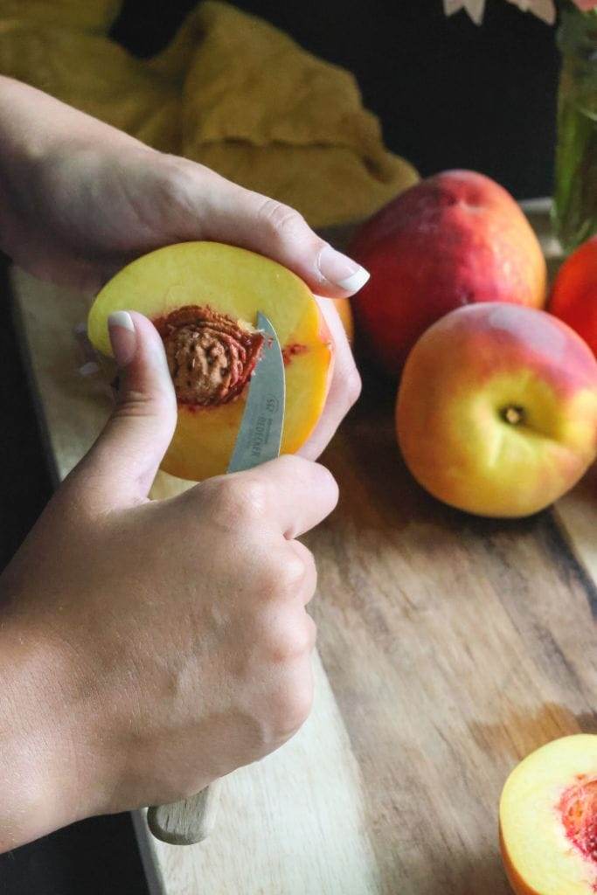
Between the whole peach at column 442, row 260 and the paring knife at column 244, row 457, which object is physically bigger? paring knife
Tell me which of the whole peach at column 442, row 260 and the knife handle at column 185, row 817 is more distant from the lens. whole peach
Okay, and how long is the peach half in foreground at column 222, row 342 (cm)? Just the number. 7.4
